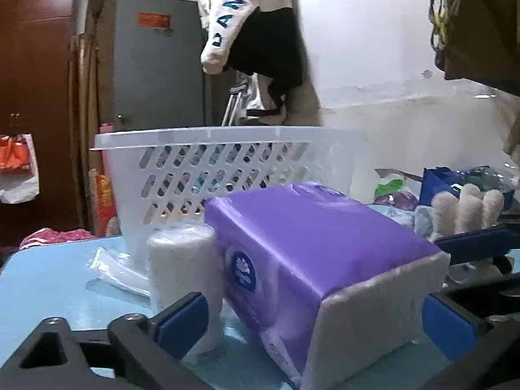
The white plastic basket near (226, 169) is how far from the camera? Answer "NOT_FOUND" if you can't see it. Roughly 33.5 cm
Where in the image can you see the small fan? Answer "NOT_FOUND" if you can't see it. NOT_FOUND
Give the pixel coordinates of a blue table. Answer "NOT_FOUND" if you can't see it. (20, 306)
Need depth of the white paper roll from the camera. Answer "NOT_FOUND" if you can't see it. Roughly 18.4 cm
